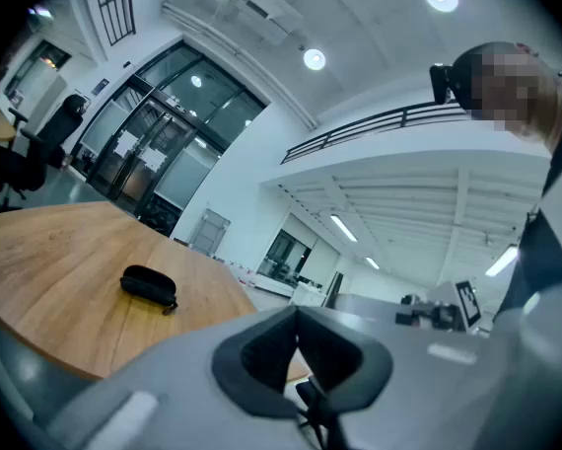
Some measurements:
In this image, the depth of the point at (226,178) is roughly 3.29 metres.
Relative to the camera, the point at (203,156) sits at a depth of 3.26 metres.
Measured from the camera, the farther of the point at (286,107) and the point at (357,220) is the point at (286,107).
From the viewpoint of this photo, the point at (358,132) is 1.95 metres away.
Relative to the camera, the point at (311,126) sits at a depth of 3.94 metres.
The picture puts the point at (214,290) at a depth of 0.60 metres.
